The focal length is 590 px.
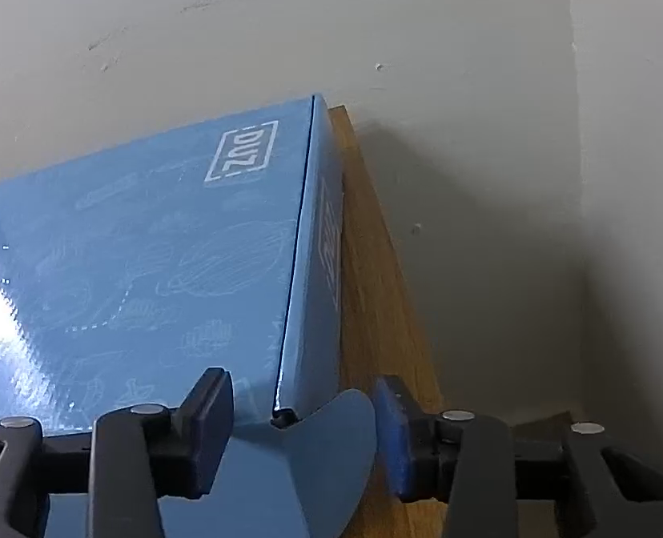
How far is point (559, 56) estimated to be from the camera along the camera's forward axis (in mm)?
460

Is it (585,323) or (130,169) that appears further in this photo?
(585,323)

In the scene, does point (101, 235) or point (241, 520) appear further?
point (101, 235)

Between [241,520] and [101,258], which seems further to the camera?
[101,258]

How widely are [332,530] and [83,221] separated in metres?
0.206

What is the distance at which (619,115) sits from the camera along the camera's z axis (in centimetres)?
42.1

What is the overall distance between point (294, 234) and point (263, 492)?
0.105 meters

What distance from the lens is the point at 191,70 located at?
456 mm

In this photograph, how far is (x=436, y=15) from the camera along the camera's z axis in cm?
43.8

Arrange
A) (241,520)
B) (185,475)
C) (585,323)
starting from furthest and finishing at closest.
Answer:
(585,323)
(241,520)
(185,475)

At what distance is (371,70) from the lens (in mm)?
464

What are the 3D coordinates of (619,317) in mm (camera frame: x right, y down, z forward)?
(276, 48, 524)

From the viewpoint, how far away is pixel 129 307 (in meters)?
0.214

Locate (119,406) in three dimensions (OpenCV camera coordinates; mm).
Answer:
(-63, 42, 169)

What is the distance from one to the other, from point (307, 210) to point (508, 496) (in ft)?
0.581

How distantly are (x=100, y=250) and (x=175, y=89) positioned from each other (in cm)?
25.1

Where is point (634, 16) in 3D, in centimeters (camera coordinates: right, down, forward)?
(21.2, -17.1, 34.7)

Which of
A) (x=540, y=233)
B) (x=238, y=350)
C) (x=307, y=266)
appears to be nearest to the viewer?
(x=238, y=350)

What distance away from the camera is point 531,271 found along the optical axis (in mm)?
585

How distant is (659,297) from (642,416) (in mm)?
139

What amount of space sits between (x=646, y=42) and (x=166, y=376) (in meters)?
0.364

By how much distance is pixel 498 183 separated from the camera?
20.80 inches

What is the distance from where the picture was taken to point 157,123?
480 millimetres
